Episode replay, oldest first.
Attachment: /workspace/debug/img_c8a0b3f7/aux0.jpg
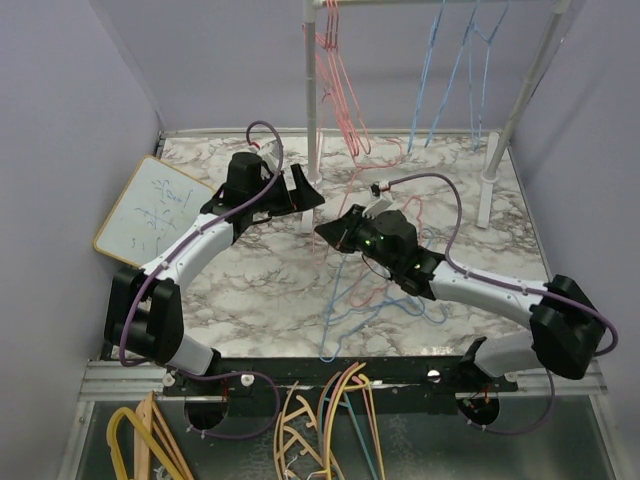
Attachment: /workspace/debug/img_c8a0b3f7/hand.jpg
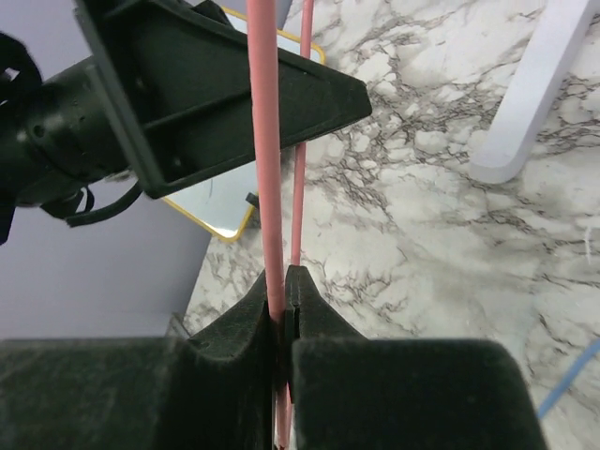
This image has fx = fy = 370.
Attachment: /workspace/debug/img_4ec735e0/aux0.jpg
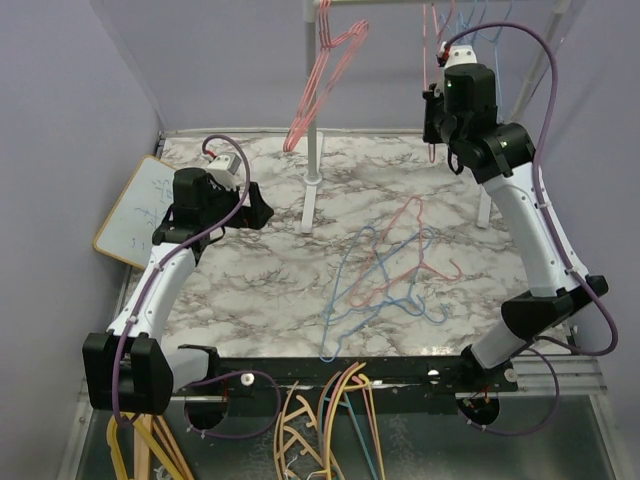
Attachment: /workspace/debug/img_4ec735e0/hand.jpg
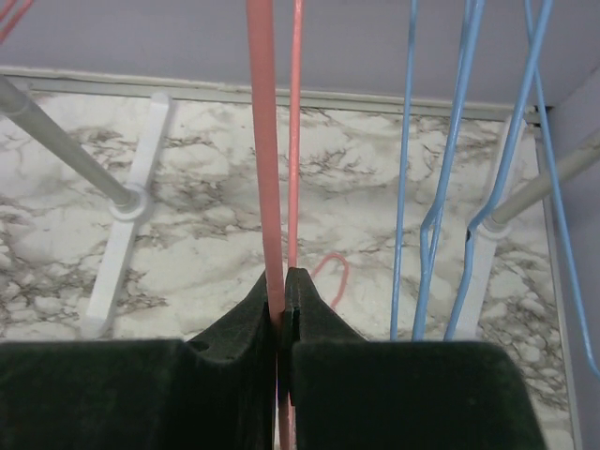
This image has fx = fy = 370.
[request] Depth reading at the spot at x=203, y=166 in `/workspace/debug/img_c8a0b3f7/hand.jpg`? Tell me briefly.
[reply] The spot at x=203, y=166 in `/workspace/debug/img_c8a0b3f7/hand.jpg` sits 13.9 centimetres from the camera.
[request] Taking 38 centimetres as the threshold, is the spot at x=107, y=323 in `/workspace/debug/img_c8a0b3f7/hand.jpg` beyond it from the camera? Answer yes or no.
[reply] Yes.
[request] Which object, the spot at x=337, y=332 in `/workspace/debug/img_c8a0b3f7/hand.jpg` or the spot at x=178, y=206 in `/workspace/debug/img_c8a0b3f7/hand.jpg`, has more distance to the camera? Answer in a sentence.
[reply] Between the spot at x=178, y=206 in `/workspace/debug/img_c8a0b3f7/hand.jpg` and the spot at x=337, y=332 in `/workspace/debug/img_c8a0b3f7/hand.jpg`, the one that lies farther from the camera is the spot at x=178, y=206 in `/workspace/debug/img_c8a0b3f7/hand.jpg`.
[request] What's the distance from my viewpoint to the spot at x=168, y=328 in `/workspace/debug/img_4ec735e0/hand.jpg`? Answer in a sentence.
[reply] Seen from the camera, the spot at x=168, y=328 in `/workspace/debug/img_4ec735e0/hand.jpg` lies at a depth of 50.2 centimetres.
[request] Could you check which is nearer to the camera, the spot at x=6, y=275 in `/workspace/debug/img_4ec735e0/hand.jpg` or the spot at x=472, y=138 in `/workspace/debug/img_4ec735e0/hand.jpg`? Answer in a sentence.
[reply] From the camera's viewpoint, the closer of the spot at x=6, y=275 in `/workspace/debug/img_4ec735e0/hand.jpg` and the spot at x=472, y=138 in `/workspace/debug/img_4ec735e0/hand.jpg` is the spot at x=6, y=275 in `/workspace/debug/img_4ec735e0/hand.jpg`.
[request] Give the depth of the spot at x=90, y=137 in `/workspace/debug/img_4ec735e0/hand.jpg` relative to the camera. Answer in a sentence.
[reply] From the look of it, the spot at x=90, y=137 in `/workspace/debug/img_4ec735e0/hand.jpg` is 57.6 centimetres from the camera.
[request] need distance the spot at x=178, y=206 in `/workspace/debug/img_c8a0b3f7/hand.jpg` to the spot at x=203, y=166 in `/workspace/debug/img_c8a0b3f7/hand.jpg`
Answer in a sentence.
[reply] The direct distance between the spot at x=178, y=206 in `/workspace/debug/img_c8a0b3f7/hand.jpg` and the spot at x=203, y=166 in `/workspace/debug/img_c8a0b3f7/hand.jpg` works out to 45.9 centimetres.
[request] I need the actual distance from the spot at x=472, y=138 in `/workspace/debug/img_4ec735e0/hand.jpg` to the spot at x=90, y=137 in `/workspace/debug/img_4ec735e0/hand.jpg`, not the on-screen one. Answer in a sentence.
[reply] The estimated distance from the spot at x=90, y=137 in `/workspace/debug/img_4ec735e0/hand.jpg` to the spot at x=472, y=138 in `/workspace/debug/img_4ec735e0/hand.jpg` is 61.2 centimetres.
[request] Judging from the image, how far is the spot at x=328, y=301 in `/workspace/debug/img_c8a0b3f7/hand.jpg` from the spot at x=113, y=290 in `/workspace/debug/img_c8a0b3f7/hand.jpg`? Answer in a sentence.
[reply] The spot at x=328, y=301 in `/workspace/debug/img_c8a0b3f7/hand.jpg` and the spot at x=113, y=290 in `/workspace/debug/img_c8a0b3f7/hand.jpg` sit about 41.3 centimetres from each other.
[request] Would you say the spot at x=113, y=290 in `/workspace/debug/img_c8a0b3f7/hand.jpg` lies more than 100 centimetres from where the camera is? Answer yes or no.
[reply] No.
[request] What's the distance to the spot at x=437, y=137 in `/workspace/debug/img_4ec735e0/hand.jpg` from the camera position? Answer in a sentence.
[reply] Along the camera's viewing axis, the spot at x=437, y=137 in `/workspace/debug/img_4ec735e0/hand.jpg` is 59.6 centimetres out.
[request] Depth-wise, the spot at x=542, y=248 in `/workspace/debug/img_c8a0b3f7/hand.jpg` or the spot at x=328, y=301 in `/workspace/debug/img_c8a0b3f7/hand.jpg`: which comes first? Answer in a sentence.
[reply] Between the spot at x=542, y=248 in `/workspace/debug/img_c8a0b3f7/hand.jpg` and the spot at x=328, y=301 in `/workspace/debug/img_c8a0b3f7/hand.jpg`, the one that comes first in depth is the spot at x=542, y=248 in `/workspace/debug/img_c8a0b3f7/hand.jpg`.
